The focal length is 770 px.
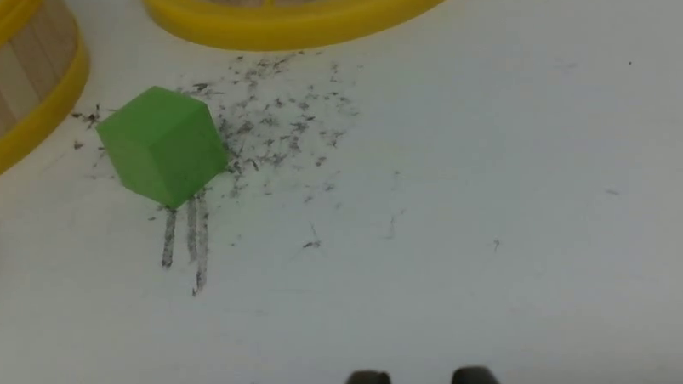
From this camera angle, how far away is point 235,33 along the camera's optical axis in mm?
430

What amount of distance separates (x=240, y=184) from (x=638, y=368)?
0.18 m

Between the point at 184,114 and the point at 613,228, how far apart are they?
181 mm

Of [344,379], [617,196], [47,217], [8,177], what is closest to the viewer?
[344,379]

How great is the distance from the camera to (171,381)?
10.57 inches

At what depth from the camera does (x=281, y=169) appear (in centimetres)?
35.0

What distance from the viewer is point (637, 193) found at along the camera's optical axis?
30.2 cm

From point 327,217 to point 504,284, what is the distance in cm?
8.2

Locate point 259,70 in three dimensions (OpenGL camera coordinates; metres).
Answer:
(-0.043, 0.064, -0.417)

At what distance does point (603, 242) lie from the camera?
11.20 inches

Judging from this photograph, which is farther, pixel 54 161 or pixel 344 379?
pixel 54 161

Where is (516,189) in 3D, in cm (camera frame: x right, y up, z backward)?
(7.2, 0.1, -31.5)

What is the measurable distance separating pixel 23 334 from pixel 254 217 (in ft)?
0.32

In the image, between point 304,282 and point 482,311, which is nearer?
point 482,311

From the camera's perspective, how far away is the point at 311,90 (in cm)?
39.6

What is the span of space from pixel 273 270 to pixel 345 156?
0.07 metres

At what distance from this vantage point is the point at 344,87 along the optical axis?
393mm

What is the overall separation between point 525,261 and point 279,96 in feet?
0.55

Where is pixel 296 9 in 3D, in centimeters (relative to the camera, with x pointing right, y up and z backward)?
(-2.4, 9.8, -42.4)

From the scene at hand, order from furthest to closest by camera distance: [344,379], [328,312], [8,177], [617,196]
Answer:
[8,177]
[617,196]
[328,312]
[344,379]

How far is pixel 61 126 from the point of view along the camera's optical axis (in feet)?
1.33

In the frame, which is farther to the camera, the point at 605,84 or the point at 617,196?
the point at 605,84

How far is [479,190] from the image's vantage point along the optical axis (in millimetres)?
318
